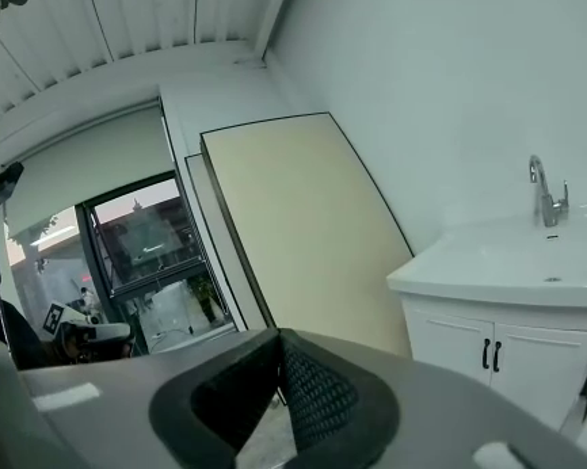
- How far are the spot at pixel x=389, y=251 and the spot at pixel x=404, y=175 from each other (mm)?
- 446 millimetres
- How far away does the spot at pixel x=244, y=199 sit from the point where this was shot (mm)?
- 1011 millimetres
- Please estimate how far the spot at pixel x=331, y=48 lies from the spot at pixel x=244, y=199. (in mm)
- 1202 millimetres
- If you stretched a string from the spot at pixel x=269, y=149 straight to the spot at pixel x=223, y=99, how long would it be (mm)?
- 889 millimetres
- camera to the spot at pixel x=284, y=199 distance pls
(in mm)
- 1068 millimetres
